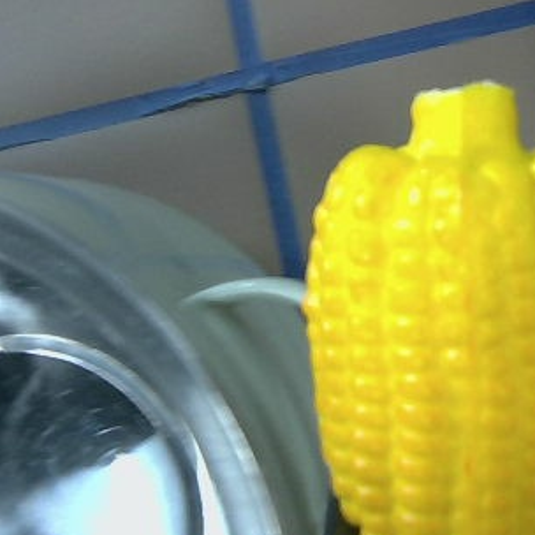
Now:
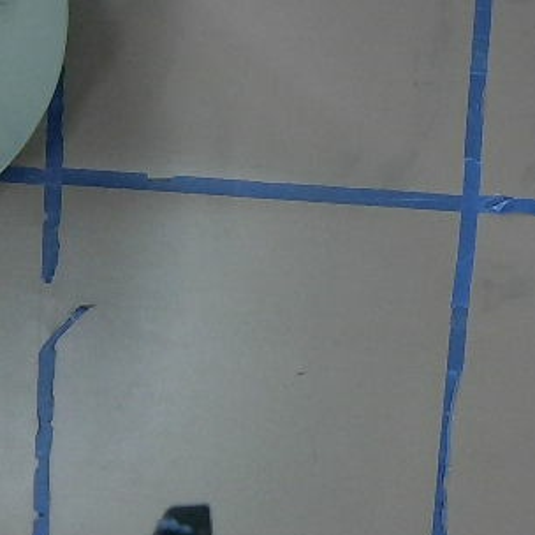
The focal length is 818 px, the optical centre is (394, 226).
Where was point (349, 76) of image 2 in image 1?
out of view
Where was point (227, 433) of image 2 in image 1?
out of view
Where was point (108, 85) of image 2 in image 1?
hidden
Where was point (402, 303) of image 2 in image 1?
out of view
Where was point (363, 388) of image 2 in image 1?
out of view
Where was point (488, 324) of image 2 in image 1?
out of view
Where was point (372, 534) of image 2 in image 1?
out of view
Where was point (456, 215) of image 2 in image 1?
out of view
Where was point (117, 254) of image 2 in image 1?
out of view
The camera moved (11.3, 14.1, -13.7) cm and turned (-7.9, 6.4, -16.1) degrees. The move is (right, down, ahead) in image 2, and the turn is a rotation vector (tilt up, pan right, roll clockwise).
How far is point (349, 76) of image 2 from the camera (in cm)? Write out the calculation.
In image 1: out of view, so can't triangulate
Estimated depth ≈ 47.8 cm
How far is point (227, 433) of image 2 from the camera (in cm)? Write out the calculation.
In image 1: out of view, so can't triangulate
Estimated depth ≈ 50.0 cm
